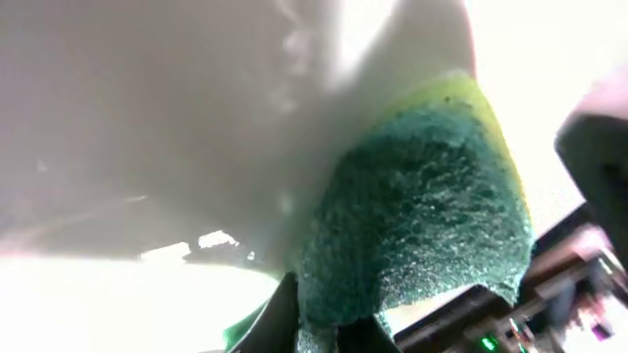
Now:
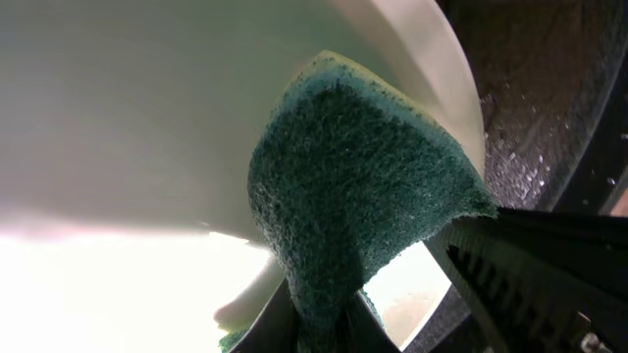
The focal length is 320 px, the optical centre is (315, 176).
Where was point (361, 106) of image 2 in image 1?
moved
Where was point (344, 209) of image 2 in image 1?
moved
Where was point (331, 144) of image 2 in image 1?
moved
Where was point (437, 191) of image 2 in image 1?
moved
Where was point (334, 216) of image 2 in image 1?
moved
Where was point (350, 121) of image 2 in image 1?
moved
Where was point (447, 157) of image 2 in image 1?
moved
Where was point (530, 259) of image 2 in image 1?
moved
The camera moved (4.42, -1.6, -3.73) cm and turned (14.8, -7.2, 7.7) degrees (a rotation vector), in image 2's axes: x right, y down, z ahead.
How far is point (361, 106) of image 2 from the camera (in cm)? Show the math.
Match in image 1: it moved, so can't triangulate
Estimated depth ≈ 7.1 cm
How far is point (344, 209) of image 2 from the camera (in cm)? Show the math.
Match in image 1: it moved, so can't triangulate
Estimated depth ≈ 7.4 cm
